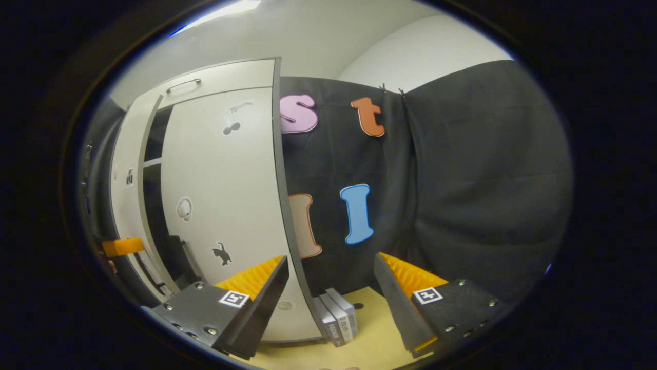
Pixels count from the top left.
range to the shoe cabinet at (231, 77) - 24.8 centimeters.
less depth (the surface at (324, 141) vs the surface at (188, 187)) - The surface at (188, 187).
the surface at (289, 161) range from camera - 61.0 centimeters.
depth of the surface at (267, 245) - 26.0 centimeters.
